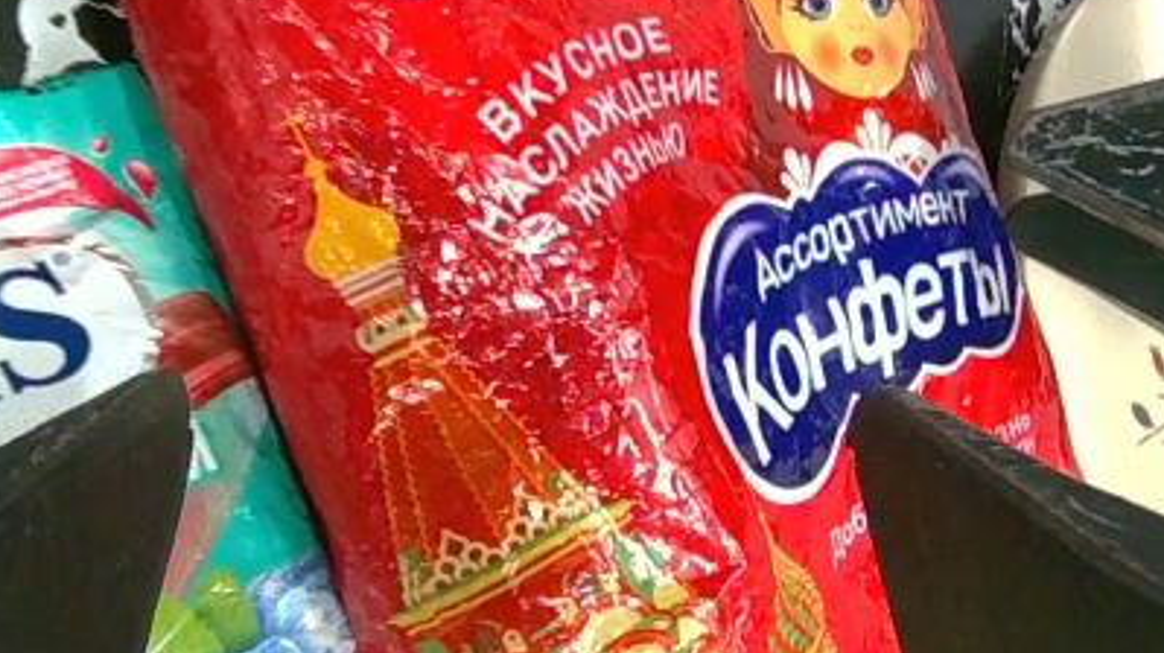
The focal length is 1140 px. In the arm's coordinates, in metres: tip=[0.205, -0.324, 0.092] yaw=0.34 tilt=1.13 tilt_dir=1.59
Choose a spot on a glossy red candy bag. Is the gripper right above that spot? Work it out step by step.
Glossy red candy bag: pixel (552, 77)
Where the gripper would land: (379, 423)
Error right in the image: about 0.024 m
Error up in the image: about 0.059 m
Image right, in the arm's axes = (cos(yaw), sin(yaw)) = (cos(0.34), sin(0.34)) = (0.943, 0.333)
Image up, in the arm's axes = (-sin(yaw), cos(yaw)) = (-0.333, 0.943)
Move = error right * image right + error up * image up = 0.024 * (0.943, 0.333) + 0.059 * (-0.333, 0.943) = (0.003, 0.064) m
Goal = tip + move = (0.205, -0.324) + (0.003, 0.064) = (0.208, -0.260) m
Length of the move = sqrt(0.003^2 + 0.064^2) = 0.064 m
Lined up (within 0.02 m)? 0.064 >= 0.02, so no
